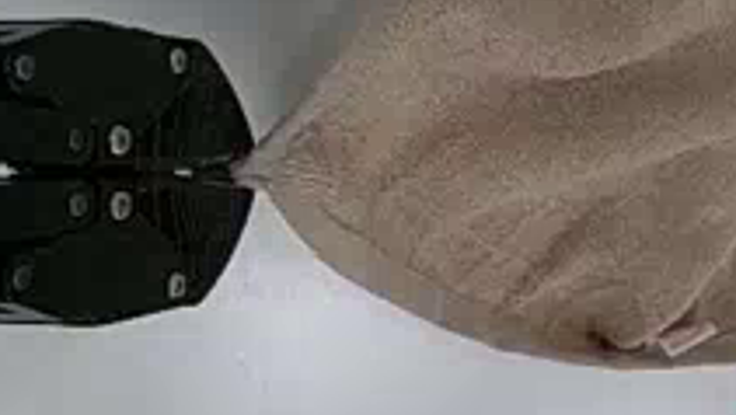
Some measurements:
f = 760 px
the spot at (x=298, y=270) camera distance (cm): 31
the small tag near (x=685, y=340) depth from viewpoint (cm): 35
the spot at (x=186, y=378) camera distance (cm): 33
